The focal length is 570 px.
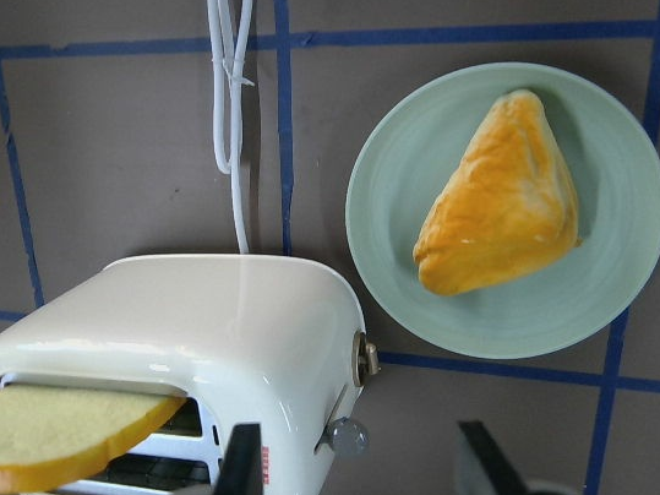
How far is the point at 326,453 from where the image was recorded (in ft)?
1.070

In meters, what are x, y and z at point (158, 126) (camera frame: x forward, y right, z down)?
(0.438, -0.134, -0.094)

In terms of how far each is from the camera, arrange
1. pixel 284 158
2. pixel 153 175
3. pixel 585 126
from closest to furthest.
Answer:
1. pixel 585 126
2. pixel 284 158
3. pixel 153 175

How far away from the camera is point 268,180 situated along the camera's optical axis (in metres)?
0.428

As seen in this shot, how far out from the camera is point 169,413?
1.016 feet

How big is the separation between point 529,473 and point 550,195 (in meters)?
0.240

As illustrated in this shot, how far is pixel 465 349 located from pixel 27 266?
39.9 centimetres

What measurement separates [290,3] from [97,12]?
6.06 inches

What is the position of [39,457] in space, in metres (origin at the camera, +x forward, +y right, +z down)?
(0.261, -0.135, 0.098)

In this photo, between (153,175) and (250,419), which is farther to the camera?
(153,175)

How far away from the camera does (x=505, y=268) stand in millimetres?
368

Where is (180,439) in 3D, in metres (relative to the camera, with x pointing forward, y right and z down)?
(0.322, -0.085, 0.109)

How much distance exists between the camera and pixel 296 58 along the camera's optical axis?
39.3 centimetres

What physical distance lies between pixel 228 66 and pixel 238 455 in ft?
1.037

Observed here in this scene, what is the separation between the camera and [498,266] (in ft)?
1.203

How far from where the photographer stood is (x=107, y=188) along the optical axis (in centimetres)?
46.9

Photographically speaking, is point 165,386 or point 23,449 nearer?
point 23,449

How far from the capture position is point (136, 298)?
367 mm

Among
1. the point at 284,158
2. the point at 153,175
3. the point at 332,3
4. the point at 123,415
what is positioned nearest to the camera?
the point at 123,415

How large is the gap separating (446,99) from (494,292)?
0.458 ft

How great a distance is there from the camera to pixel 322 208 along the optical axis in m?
0.424

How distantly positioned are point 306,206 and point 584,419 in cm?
26.0

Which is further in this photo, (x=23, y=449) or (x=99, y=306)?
(x=99, y=306)
